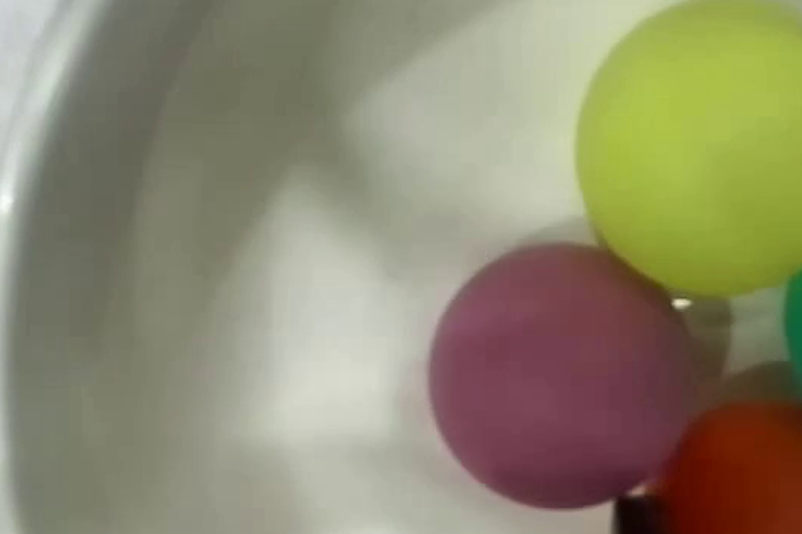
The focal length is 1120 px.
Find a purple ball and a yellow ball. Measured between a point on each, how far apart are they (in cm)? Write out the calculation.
Purple ball: at (562, 351), depth ≈ 15.4 cm
Yellow ball: at (724, 126), depth ≈ 13.8 cm
Gap across the image ≈ 3.3 cm
Depth gap = 15.4 - 13.8 = 1.6 cm
Distance = √(gap across the image² + depth gap²) = √(3.3² + 1.6²) = 3.7 cm
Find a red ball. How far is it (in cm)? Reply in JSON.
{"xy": [773, 493], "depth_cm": 15.7}
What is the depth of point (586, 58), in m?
0.166
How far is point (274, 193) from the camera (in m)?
0.158
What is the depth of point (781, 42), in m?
0.139
